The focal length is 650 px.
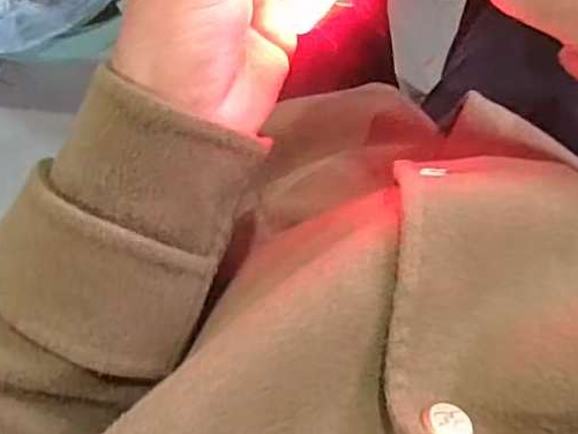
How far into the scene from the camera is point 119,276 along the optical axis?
0.25 metres

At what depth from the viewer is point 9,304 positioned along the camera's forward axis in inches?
10.11

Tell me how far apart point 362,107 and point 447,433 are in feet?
0.84

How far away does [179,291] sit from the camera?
26.3 cm

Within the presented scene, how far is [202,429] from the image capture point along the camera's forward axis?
0.19 meters

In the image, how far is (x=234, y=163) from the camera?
0.25 m

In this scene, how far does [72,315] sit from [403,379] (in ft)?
0.41

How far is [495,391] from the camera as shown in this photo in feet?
0.67

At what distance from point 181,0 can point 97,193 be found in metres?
0.07

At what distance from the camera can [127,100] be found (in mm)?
227

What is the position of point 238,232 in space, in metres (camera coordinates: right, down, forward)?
(-0.027, 0.007, 0.361)

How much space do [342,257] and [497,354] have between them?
5.9 cm

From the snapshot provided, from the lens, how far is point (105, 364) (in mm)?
254

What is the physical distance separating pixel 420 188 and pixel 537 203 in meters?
0.04

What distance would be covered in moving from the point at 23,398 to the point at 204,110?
5.01 inches

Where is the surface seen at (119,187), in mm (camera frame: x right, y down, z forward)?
(-60, -11, 237)

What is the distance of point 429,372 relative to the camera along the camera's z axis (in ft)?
0.71

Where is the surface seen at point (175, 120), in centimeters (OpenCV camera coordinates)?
(-3.9, -3.4, 22.8)
